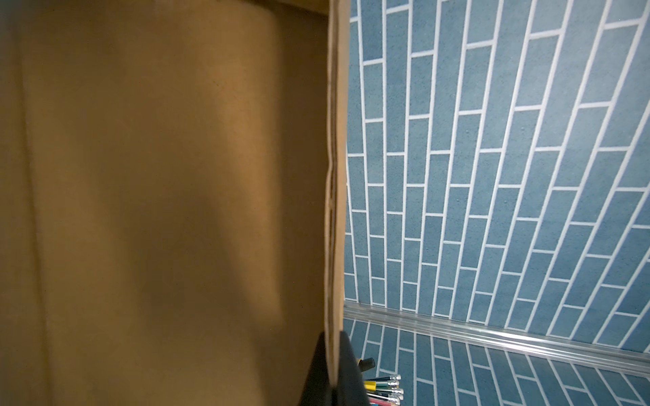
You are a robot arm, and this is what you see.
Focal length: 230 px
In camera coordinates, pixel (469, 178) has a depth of 44.3 cm.
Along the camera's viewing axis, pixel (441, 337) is 60.0 cm out.
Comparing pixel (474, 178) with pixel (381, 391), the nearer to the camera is pixel (381, 391).
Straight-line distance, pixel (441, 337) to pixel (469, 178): 39.9 cm.
